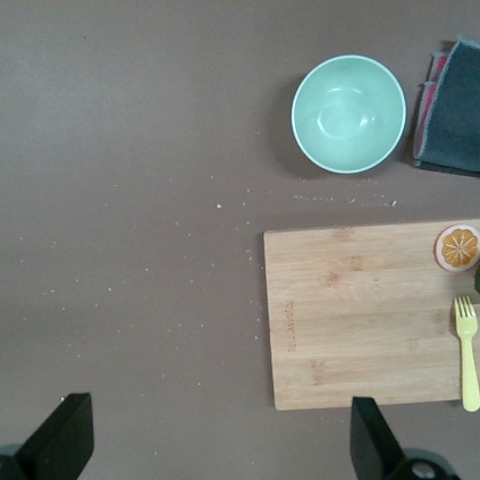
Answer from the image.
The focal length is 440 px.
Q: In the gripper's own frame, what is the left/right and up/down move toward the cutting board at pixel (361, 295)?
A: right by 0.15 meters; down by 0.04 meters
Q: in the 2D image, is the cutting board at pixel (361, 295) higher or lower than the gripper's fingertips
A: higher
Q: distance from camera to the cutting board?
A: 0.54 meters
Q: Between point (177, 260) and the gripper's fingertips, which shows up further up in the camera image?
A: point (177, 260)
